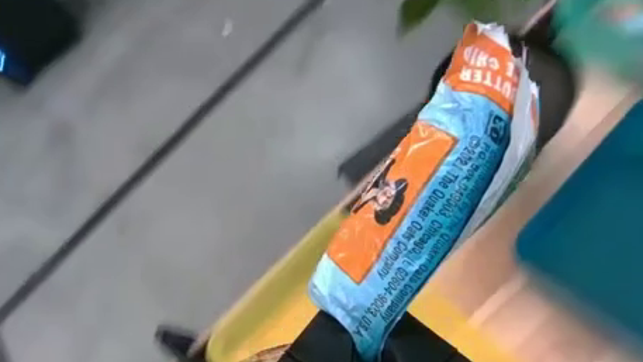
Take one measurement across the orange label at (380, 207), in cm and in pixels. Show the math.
Actual size ≈ 3.2 cm
Edges: (340, 268), (434, 128)
Apparent size = √((434 - 340)² + (268 - 128)²) = 169 px
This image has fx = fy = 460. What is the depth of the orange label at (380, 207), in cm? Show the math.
Depth = focal length · actual size / apparent size = 460 · 3.2 / 169 = 8.7 cm
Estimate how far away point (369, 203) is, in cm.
8.8
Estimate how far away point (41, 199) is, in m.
2.008
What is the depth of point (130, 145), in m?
1.951
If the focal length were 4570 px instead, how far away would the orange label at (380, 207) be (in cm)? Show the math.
Depth = focal length · actual size / apparent size = 4570 · 3.2 / 169 = 86.5 cm
